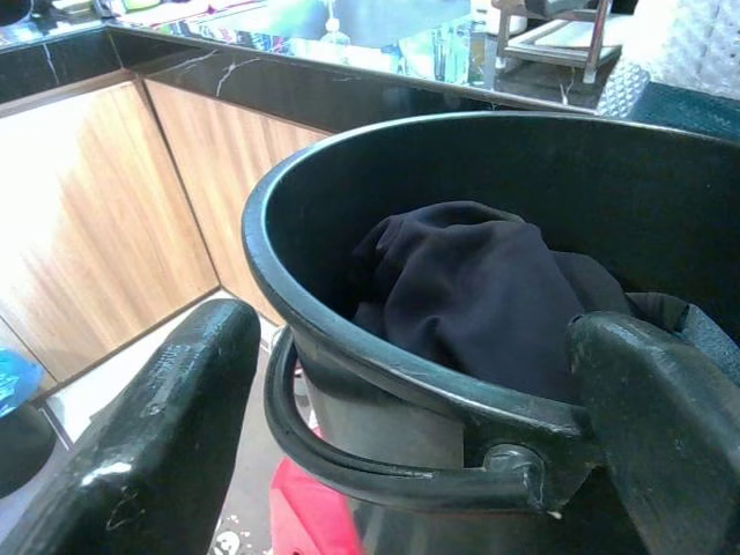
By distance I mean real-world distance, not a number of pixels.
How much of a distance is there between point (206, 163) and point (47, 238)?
408mm

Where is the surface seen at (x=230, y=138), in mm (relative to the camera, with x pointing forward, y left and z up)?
(950, 306, 290)

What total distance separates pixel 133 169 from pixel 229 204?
0.868 ft

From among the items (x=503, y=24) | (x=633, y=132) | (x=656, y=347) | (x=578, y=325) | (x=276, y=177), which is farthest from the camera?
(x=503, y=24)

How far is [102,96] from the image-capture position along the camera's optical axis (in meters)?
1.035

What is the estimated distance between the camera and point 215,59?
82.0 cm

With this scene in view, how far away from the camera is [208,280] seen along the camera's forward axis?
4.592 feet

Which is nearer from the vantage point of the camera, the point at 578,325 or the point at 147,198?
the point at 578,325

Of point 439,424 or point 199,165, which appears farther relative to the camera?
point 199,165

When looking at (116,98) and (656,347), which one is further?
(116,98)

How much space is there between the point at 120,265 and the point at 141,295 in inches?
4.30

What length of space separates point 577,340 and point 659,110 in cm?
29.0

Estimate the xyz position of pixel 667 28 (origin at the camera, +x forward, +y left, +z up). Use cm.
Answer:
(28.0, -17.4, 15.2)

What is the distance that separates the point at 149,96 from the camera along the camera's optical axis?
3.558 ft

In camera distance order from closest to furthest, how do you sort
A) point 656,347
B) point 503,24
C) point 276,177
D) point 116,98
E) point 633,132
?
1. point 656,347
2. point 276,177
3. point 633,132
4. point 503,24
5. point 116,98

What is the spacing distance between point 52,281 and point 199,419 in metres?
1.290

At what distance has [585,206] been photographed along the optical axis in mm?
361

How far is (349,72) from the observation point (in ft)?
2.013

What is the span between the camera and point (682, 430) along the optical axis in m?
0.066

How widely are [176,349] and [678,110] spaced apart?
1.128ft

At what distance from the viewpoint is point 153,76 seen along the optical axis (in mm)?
1011

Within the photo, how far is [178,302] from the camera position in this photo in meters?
1.362

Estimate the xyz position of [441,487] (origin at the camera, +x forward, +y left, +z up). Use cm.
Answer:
(10.4, -1.4, -4.6)
